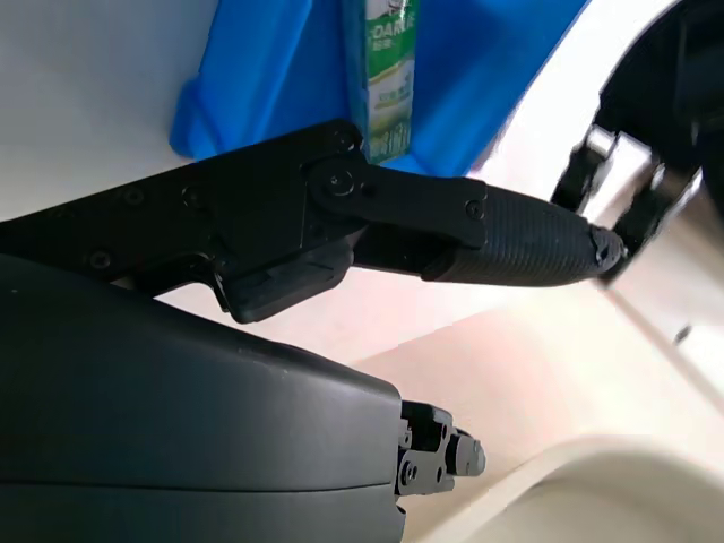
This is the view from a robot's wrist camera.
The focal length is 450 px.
Which is the more faraway one, point column 132, row 255 or point column 473, row 395?
a: point column 473, row 395 b: point column 132, row 255
Answer: a
Which is the more faraway one, point column 34, row 183 or point column 583, row 393?
a: point column 34, row 183 b: point column 583, row 393
Answer: b
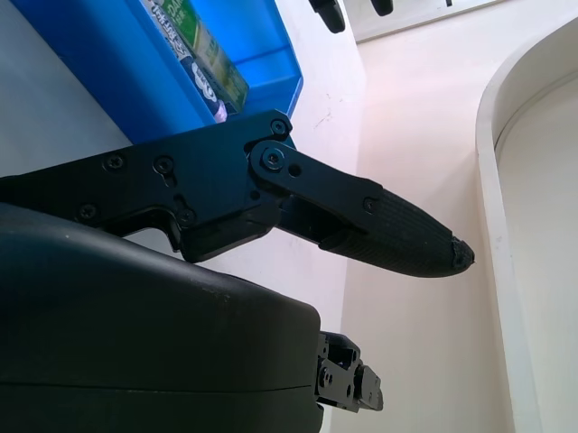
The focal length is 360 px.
Which is the more faraway one, point column 559, row 337 or point column 93, row 105?
a: point column 559, row 337 b: point column 93, row 105
Answer: a
Which is the more faraway one, point column 325, row 179 or point column 507, row 191?
a: point column 507, row 191 b: point column 325, row 179
Answer: a
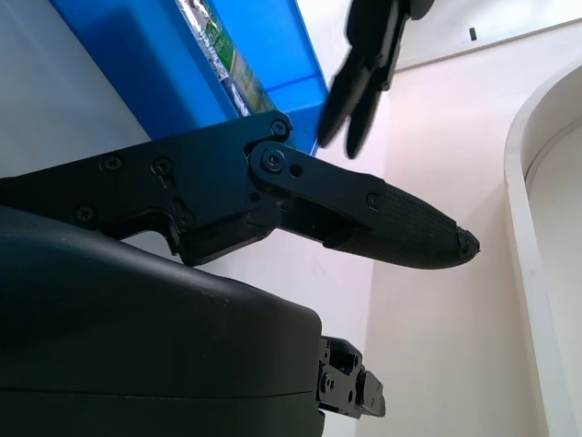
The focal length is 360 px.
Which is the more faraway one, point column 245, row 122 or point column 299, row 88?
a: point column 245, row 122 b: point column 299, row 88
Answer: b
